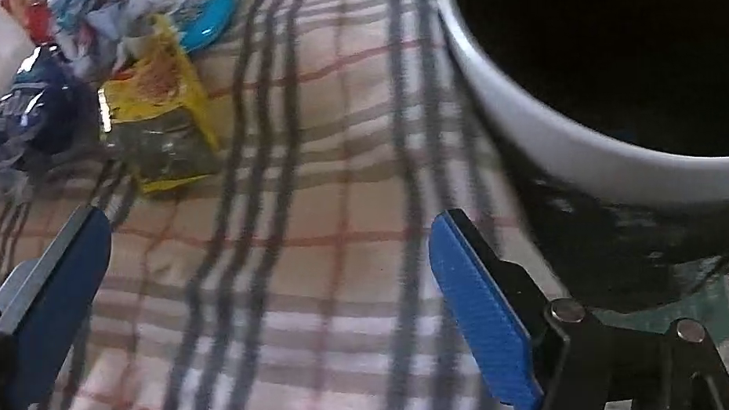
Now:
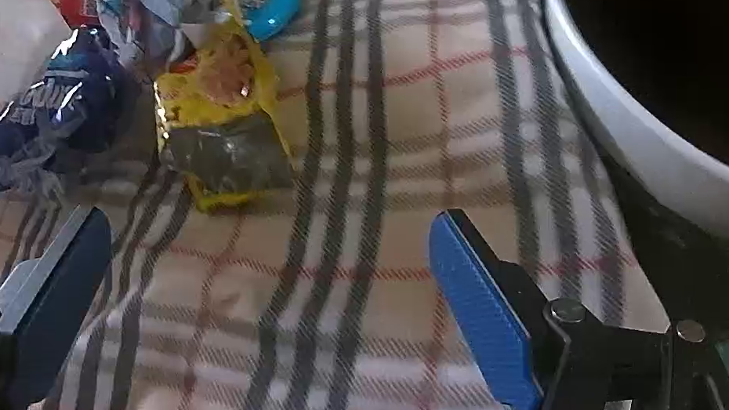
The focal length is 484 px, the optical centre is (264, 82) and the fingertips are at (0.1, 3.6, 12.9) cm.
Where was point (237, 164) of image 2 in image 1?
[175, 157]
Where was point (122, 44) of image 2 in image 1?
[75, 58]
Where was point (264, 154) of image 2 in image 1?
[198, 147]
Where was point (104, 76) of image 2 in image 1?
[62, 86]
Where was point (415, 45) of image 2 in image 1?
[325, 45]
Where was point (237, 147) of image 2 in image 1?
[176, 143]
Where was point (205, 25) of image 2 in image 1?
[143, 38]
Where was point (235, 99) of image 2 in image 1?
[164, 99]
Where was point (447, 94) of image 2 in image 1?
[349, 85]
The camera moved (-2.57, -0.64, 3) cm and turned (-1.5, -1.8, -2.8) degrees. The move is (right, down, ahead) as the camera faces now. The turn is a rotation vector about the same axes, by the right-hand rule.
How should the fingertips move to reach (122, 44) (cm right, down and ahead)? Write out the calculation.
Match in image 1: (75, 58)
Lens distortion: too large to triangulate
Depth by eye ~ 20.3 cm
Right of the camera ~ -6.2 cm
Down from the camera ~ -1.7 cm
Offset = (right, down, depth) - fingertips = (-6.2, -1.7, 20.3) - (0.1, 3.6, 12.9) = (-6.3, -5.3, 7.4) cm
If I closed now, would that point be between the fingertips? no
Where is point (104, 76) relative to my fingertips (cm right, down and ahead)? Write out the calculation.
Match in image 1: (62, 86)
Lens distortion: too large to triangulate
Depth by eye ~ 20.2 cm
Right of the camera ~ -7.0 cm
Down from the camera ~ -0.3 cm
Offset = (right, down, depth) - fingertips = (-7.0, -0.3, 20.2) - (0.1, 3.6, 12.9) = (-7.1, -3.9, 7.3) cm
If I closed now, would that point be between the fingertips? no
